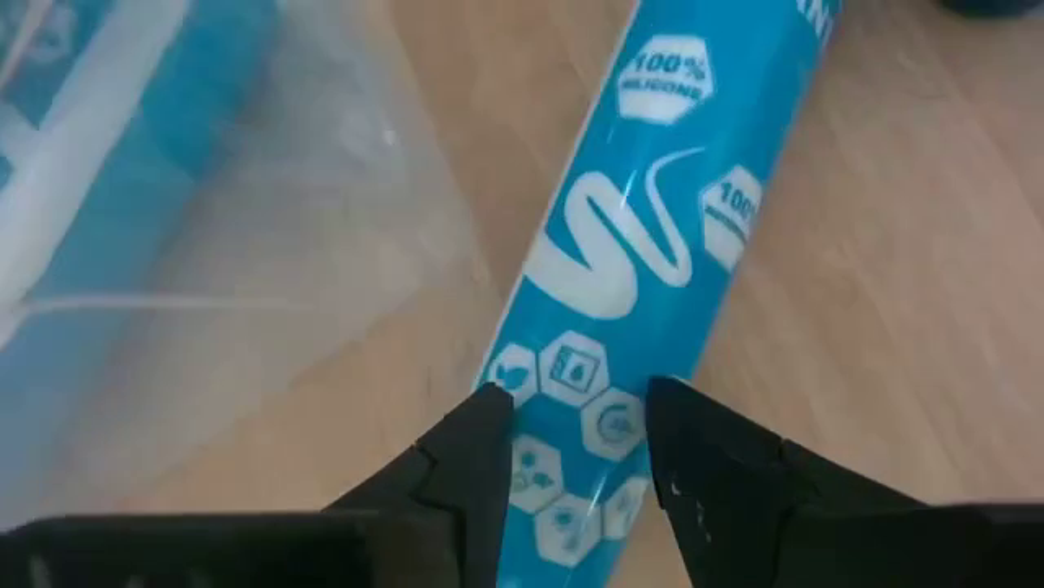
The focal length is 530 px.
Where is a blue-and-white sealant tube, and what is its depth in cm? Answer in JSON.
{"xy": [643, 236], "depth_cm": 10.3}
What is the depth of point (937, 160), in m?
0.145
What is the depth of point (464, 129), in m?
0.167
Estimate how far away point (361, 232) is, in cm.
16.8
